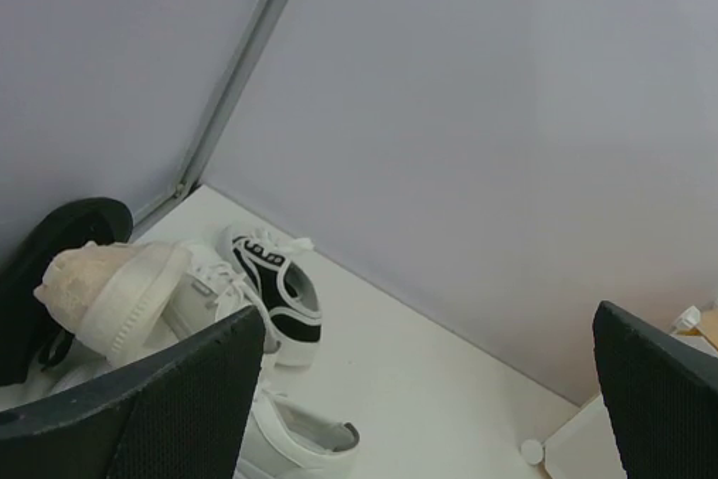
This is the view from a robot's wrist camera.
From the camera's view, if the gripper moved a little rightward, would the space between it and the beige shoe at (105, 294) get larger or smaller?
larger

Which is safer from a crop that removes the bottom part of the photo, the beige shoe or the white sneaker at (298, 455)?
the beige shoe

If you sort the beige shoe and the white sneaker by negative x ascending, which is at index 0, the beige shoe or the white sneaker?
the white sneaker

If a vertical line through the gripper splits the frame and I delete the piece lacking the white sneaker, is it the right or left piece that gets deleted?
right

